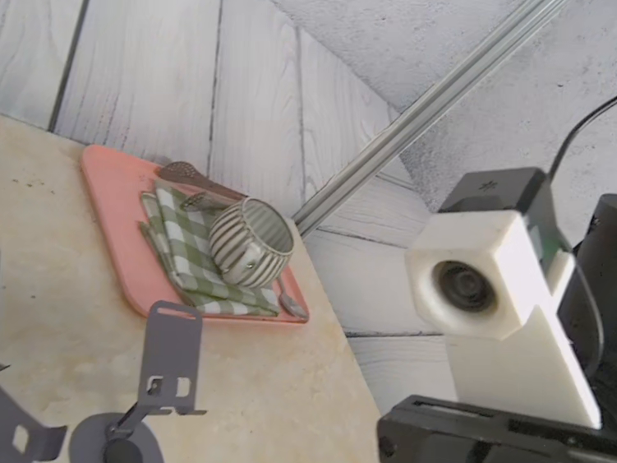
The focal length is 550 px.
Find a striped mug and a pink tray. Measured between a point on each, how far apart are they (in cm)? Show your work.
Striped mug: pixel (248, 239), depth ≈ 63.9 cm
Pink tray: pixel (117, 174), depth ≈ 63.6 cm
Gap across the image ≈ 16.7 cm
Depth gap = 63.9 - 63.6 = 0.3 cm
Total distance = √(gap across the image² + depth gap²) = √(16.7² + 0.3²) = 16.7 cm
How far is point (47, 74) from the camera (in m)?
0.57
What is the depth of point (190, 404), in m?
0.45
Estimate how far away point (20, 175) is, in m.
0.53
